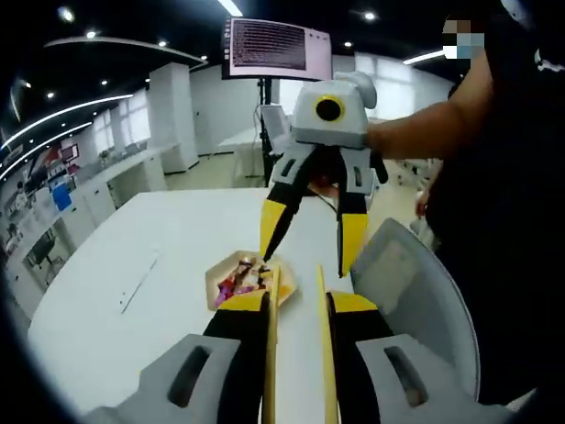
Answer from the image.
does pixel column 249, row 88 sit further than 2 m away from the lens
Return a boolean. True
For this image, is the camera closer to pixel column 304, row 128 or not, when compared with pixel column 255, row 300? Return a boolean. False
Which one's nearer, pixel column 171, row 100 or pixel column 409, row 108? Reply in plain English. Pixel column 171, row 100, by the look of it.
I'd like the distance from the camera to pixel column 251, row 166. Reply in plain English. 2.51 m from the camera.
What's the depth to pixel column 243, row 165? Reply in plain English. Around 2.52 m.
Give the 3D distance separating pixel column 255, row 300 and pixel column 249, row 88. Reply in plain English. roughly 4.95 m
